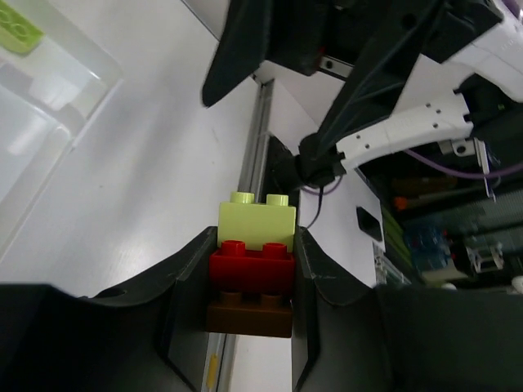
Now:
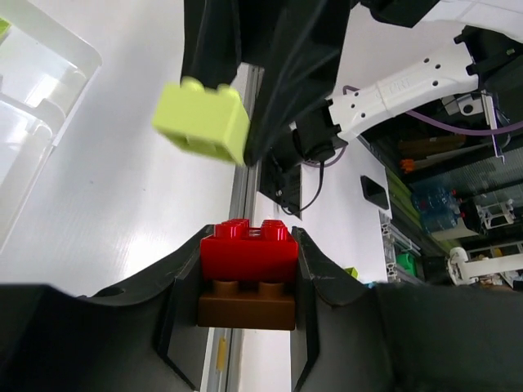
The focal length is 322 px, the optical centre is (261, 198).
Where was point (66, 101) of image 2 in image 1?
[86, 108]
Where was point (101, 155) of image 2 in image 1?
[113, 162]
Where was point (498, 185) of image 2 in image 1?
[488, 230]
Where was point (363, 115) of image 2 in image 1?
[367, 146]
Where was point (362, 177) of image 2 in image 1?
[358, 208]
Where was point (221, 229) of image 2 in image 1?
moved
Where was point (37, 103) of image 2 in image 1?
[60, 107]
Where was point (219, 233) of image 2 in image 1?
moved
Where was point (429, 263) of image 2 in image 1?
hidden
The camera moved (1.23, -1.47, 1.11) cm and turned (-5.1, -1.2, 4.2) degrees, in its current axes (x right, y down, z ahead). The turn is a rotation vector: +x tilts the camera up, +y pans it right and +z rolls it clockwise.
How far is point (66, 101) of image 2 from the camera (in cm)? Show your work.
Same point in image 1: (86, 108)
Lens distortion: small
Without the rotation = (86, 108) rotated by (5.1, 1.2, -4.2) degrees = (83, 91)
Disparity in x = 83 - 66 = 17 px
Pixels from centre = 83 - 261 = -178 px
Depth = (focal length * move right - pixels from centre * move ahead) / disparity = (322 * 1.23 - (-178) * 1.11) / 17 = (396.06 - (-197.58)) / 17 = 593.64 / 17 = 34.9 cm
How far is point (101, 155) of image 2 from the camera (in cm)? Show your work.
Same point in image 1: (113, 162)
Lens distortion: small
Without the rotation = (113, 162) rotated by (5.1, 1.2, -4.2) degrees = (116, 144)
Disparity in x = 116 - 101 = 15 px
Pixels from centre = 116 - 261 = -145 px
Depth = (focal length * move right - pixels from centre * move ahead) / disparity = (322 * 1.23 - (-145) * 1.11) / 15 = (396.06 - (-160.95)) / 15 = 557.01 / 15 = 37.1 cm
